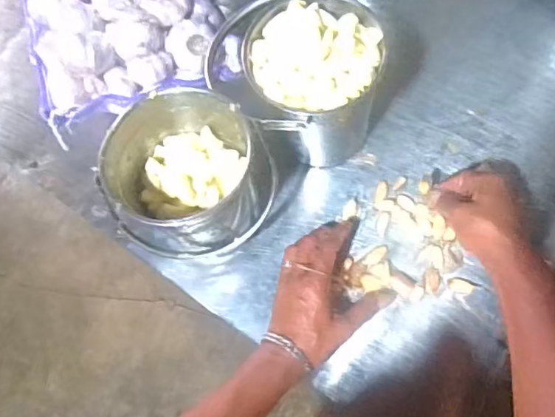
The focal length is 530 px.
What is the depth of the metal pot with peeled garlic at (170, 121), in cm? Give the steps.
Edge pixels: (97, 172), (277, 173)
Real size: about 18.1 cm
Apparent size = sqrt((277 - 97)^2 + (173 - 172)^2) = 180 px
Distance from the camera = focal length * real size / apparent size = 530 * 18.1 / 180 = 53.3 cm
